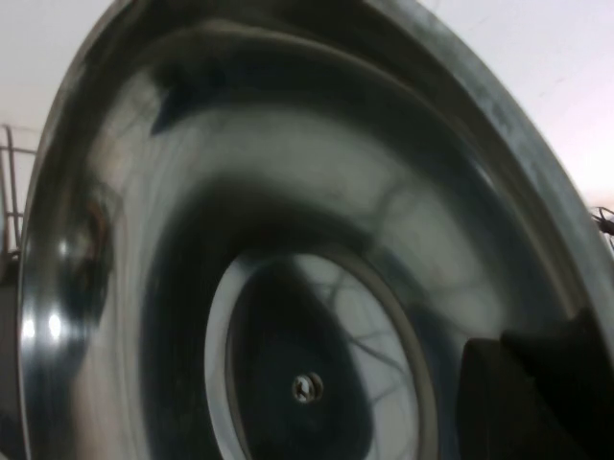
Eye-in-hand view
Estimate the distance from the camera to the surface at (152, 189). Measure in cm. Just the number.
18.9

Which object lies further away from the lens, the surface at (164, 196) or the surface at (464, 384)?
surface at (164, 196)

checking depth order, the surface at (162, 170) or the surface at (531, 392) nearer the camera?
surface at (531, 392)

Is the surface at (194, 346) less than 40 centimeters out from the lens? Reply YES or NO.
YES

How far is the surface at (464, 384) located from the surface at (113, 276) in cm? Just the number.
13.7

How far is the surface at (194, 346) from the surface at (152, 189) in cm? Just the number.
5.8

